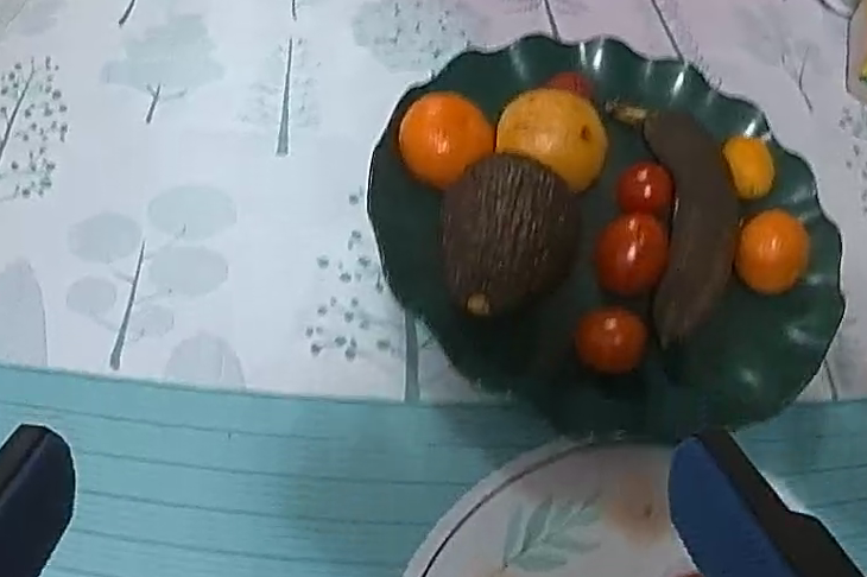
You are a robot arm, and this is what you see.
Is the avocado too wide to grasp if the fingers open to 8 centimeters?
1. Yes
2. No
2

If you use the avocado as a reference, is the dark banana on the left or the right in the photo?
1. right
2. left
1

Which direction on screen, down or up, brings the dark banana to the dark green plate at (x=618, y=411)?
1. up
2. down
2

